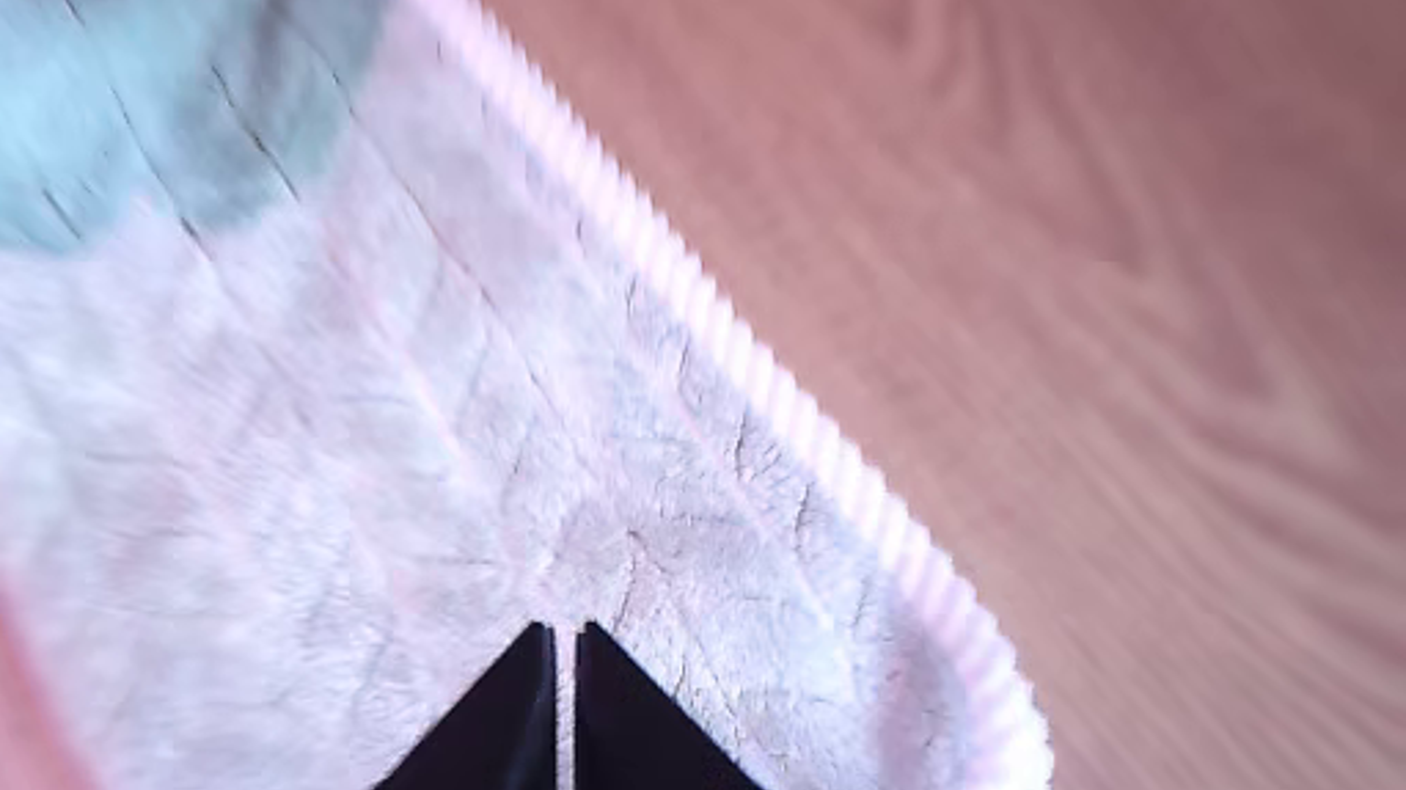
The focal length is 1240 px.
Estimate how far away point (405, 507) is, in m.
0.229
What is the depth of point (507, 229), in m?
0.256
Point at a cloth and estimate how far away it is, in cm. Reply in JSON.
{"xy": [309, 364], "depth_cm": 24.1}
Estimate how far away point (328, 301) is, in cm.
24.7
